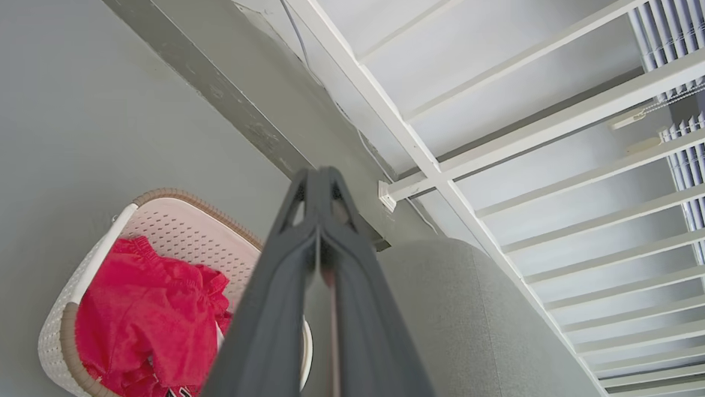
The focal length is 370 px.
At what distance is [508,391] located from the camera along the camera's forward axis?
0.553 meters

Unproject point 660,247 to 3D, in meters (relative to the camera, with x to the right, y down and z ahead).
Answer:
(0.858, 0.134, 1.129)

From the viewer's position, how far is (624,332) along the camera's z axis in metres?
1.436

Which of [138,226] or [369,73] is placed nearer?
[138,226]

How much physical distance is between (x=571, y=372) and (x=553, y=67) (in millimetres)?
709

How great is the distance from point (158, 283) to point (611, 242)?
1.289m

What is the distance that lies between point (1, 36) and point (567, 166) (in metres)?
1.343

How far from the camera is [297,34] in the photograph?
92.8 cm

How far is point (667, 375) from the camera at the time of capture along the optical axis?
4.994ft

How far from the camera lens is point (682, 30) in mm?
753

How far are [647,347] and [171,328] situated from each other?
66.68 inches

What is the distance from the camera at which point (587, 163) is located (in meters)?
1.147

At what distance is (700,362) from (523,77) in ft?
4.207

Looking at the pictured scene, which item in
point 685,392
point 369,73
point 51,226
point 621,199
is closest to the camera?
point 51,226

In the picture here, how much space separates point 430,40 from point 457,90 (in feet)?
0.775

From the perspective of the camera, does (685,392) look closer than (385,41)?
No

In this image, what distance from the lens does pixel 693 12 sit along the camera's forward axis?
726mm

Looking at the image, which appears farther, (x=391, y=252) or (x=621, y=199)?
(x=621, y=199)

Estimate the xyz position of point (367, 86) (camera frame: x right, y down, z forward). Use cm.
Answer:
(3.2, -24.7, 80.2)

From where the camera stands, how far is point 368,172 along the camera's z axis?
1.053m

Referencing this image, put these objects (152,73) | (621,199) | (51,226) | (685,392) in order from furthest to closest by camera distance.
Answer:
1. (685,392)
2. (621,199)
3. (152,73)
4. (51,226)

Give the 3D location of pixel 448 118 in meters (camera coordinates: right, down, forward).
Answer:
(0.280, -0.240, 1.114)

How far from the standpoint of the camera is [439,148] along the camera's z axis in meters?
1.186
